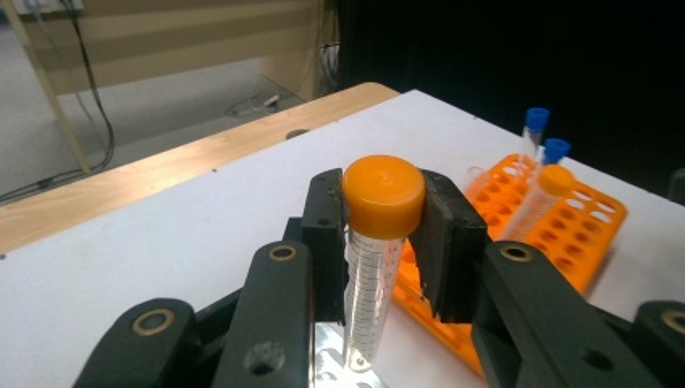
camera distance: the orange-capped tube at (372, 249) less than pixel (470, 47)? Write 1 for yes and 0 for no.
1
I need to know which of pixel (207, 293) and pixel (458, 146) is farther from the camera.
pixel (458, 146)
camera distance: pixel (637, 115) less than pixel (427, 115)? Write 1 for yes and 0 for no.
0
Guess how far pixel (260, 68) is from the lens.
2199 millimetres
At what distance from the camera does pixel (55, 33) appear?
1135 millimetres
